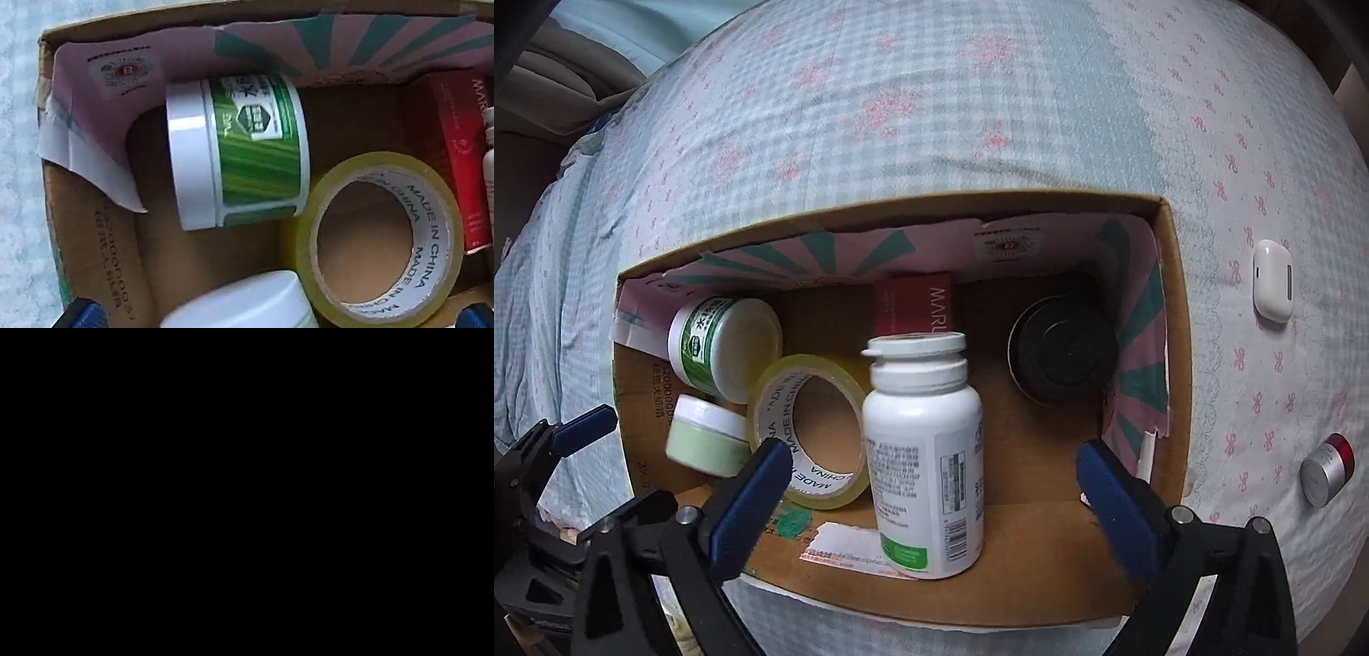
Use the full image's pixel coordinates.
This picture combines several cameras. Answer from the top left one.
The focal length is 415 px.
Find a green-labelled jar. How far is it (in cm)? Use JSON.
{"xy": [236, 153], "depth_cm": 16.0}
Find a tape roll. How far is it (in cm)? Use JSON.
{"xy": [377, 247], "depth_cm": 24.0}
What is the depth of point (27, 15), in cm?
21.2
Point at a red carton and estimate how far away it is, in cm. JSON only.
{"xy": [451, 153], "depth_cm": 21.6}
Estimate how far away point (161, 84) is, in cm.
17.6
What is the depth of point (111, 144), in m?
0.181
